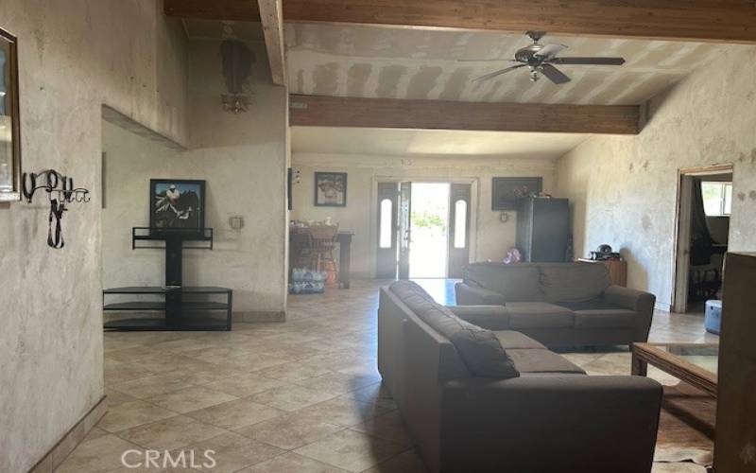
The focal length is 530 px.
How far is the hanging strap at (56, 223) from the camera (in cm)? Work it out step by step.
Edges: (58, 199), (55, 249)
Real size ≈ 24.5 cm
Size in pixels = √((58 − 55)² + (249 − 199)²) = 50 px
Distance from the camera = focal length × real size / size in pixels = 530 × 24.5 / 50 = 259.7 cm
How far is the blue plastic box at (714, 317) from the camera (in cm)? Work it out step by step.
Edges: (713, 299), (712, 334)
Real size ≈ 39.4 cm
Size in pixels = √((713 − 712)² + (334 − 299)²) = 35 px
Distance from the camera = focal length × real size / size in pixels = 530 × 39.4 / 35 = 596.6 cm
